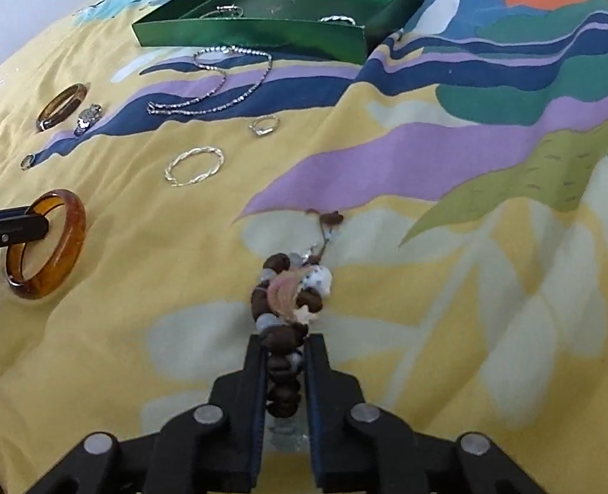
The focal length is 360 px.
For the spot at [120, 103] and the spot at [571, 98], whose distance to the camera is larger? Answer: The spot at [120, 103] is more distant.
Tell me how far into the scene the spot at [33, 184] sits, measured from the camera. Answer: 253mm, roughly.
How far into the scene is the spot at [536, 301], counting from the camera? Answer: I'd say 111mm.
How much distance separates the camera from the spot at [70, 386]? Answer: Estimated at 141mm.
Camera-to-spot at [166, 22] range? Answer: It's 314mm away.
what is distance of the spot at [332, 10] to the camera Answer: The spot at [332, 10] sits about 320mm away.
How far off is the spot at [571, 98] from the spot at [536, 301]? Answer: It's about 139mm.
